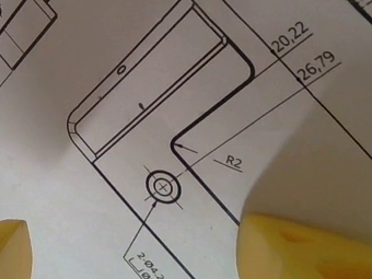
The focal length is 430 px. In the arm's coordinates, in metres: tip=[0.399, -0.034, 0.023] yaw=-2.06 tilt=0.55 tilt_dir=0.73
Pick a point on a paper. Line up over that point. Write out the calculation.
Paper: pixel (136, 88)
Spot straight below the gripper: (148, 224)
Error right in the picture ≈ -0.002 m
Error up in the picture ≈ 0.033 m
Picture right, in the arm's axes = (cos(yaw), sin(yaw)) = (cos(-2.06), sin(-2.06)) = (-0.470, -0.883)
Picture up, in the arm's axes = (-sin(yaw), cos(yaw)) = (0.883, -0.470)
Move = error right * picture right + error up * picture up = -0.002 * (-0.470, -0.883) + 0.033 * (0.883, -0.470) = (0.030, -0.014) m
New position = tip + move = (0.399, -0.034) + (0.030, -0.014) = (0.429, -0.048) m
Length of the move = sqrt(0.030^2 + (-0.014)^2) = 0.033 m
Lined up already (within 0.02 m)? 0.033 >= 0.02, so no
